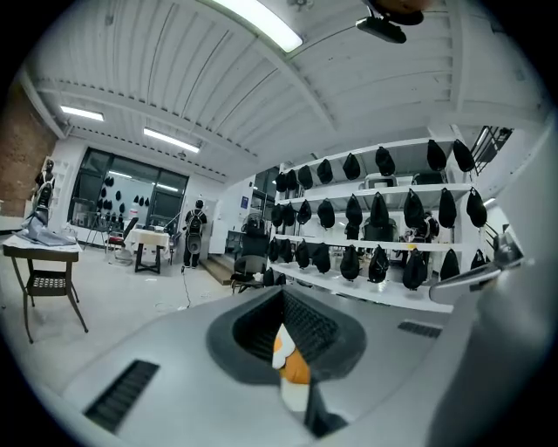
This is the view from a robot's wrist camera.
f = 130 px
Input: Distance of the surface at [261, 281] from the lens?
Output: 1.6m
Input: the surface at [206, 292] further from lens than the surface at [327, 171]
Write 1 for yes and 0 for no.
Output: 1
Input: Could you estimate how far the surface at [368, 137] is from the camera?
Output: 1.6m
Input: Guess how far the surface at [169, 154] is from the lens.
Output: 2.8m
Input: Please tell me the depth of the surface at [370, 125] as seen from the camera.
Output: 1.5m
